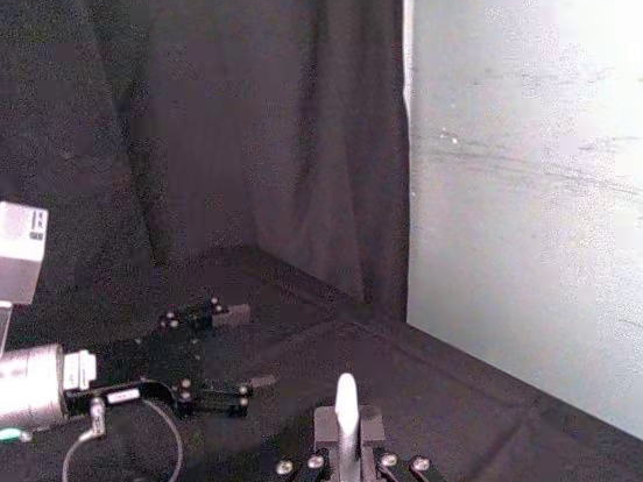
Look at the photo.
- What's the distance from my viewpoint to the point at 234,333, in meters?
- around 0.61 meters
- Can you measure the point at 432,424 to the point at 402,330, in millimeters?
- around 158 millimeters
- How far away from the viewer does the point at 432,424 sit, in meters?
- around 0.44 meters
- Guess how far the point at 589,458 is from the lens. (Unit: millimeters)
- around 393 millimeters
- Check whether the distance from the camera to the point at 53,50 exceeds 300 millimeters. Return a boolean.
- true
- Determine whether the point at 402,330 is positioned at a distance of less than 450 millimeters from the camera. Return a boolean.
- false
